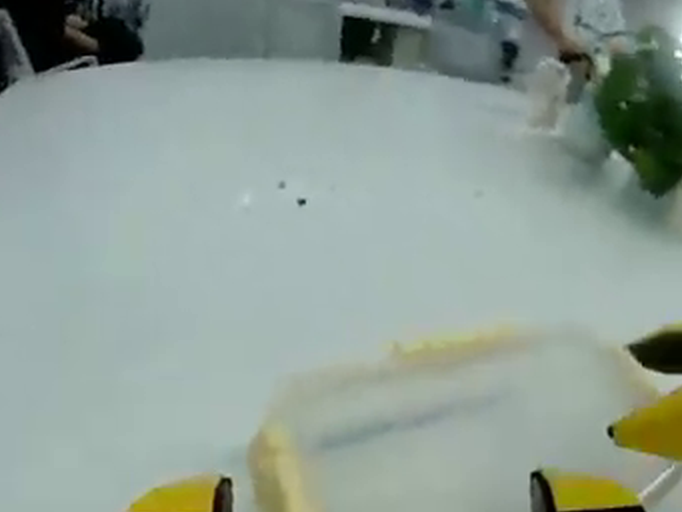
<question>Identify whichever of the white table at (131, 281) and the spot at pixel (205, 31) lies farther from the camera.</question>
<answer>The spot at pixel (205, 31).</answer>
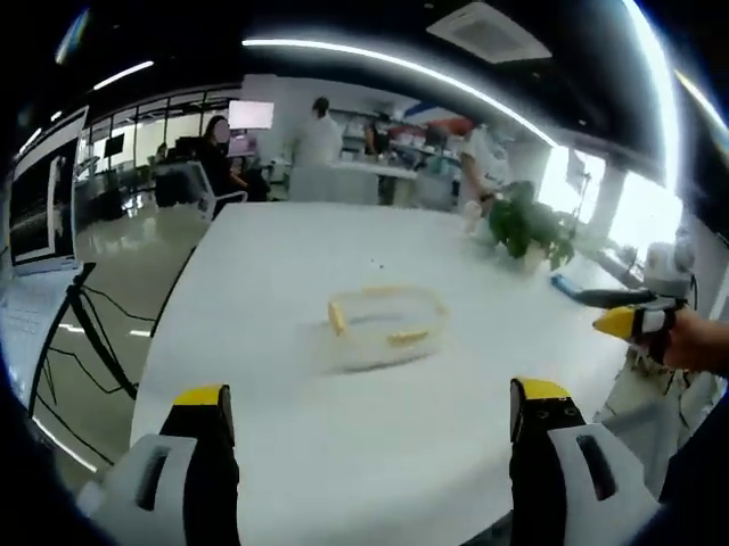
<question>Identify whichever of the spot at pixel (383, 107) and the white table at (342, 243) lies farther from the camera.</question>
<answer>The spot at pixel (383, 107).</answer>
